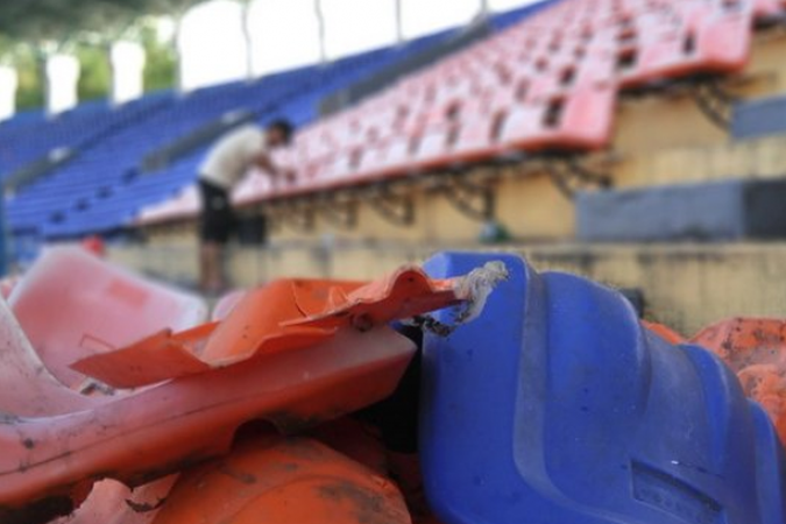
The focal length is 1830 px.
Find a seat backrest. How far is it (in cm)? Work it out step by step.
Pixel: (93, 309)
Opposite edges: (12, 309), (205, 309)
Apparent size = 205 - 12 = 193 px
Physical size ≈ 38.3 cm
Depth = focal length · physical size / apparent size = 1830 · 38.3 / 193 = 363.2 cm
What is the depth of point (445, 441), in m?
3.004
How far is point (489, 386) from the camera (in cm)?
300.6
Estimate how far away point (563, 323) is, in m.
3.054
